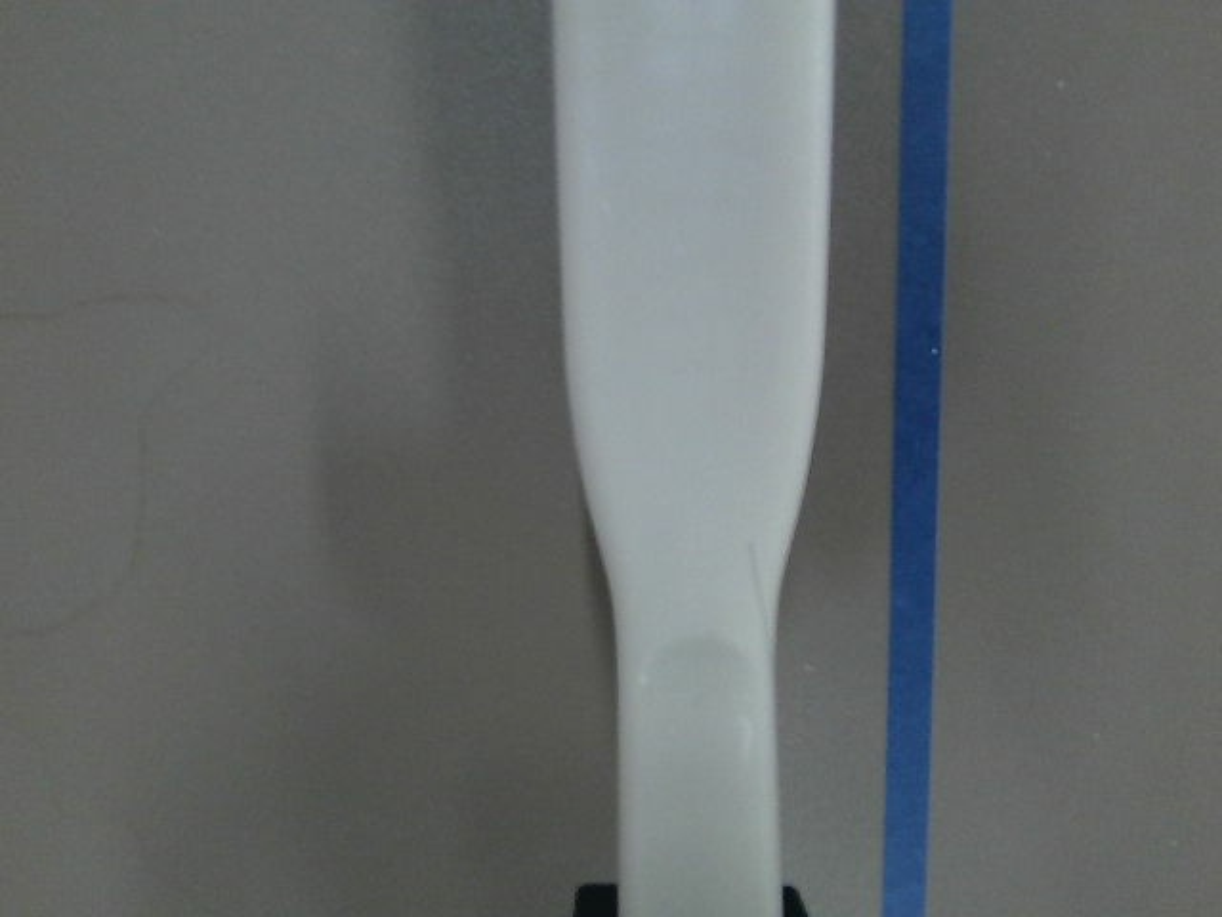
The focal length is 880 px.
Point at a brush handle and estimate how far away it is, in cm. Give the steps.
Location: (694, 106)
Edge pixels: (581, 458), (808, 458)
Apparent span = 808 - 581 = 227 px
Real span ≈ 3.7 cm
Distance = focal length * real span / apparent span = 880 * 3.7 / 227 = 14.3 cm
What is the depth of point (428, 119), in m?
0.183
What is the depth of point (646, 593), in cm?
14.2
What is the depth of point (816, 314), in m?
0.146
